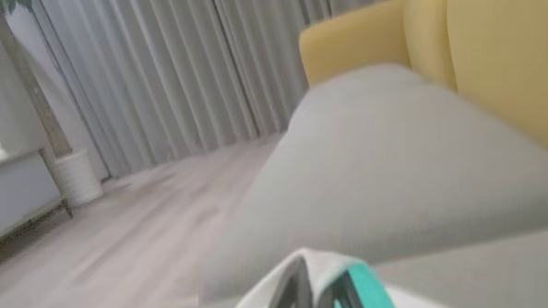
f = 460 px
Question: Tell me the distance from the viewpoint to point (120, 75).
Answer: 3.846 m

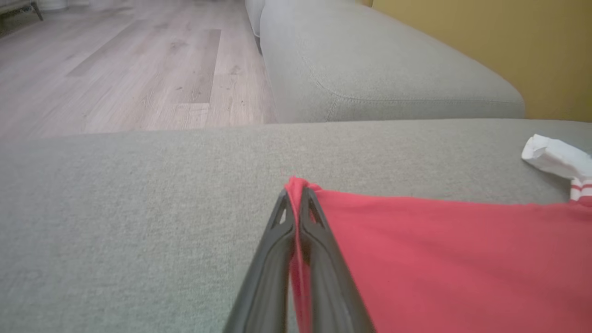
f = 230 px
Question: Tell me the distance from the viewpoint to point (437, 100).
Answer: 0.450 m

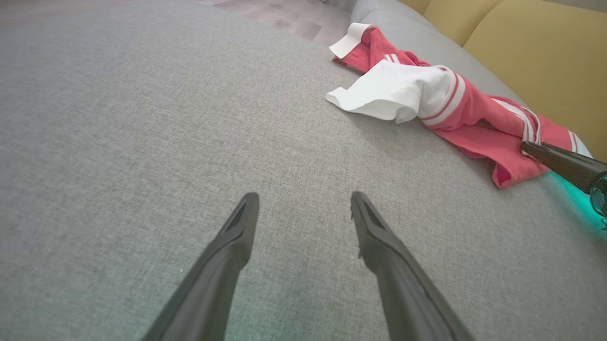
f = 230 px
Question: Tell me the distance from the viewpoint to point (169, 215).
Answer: 0.120 m

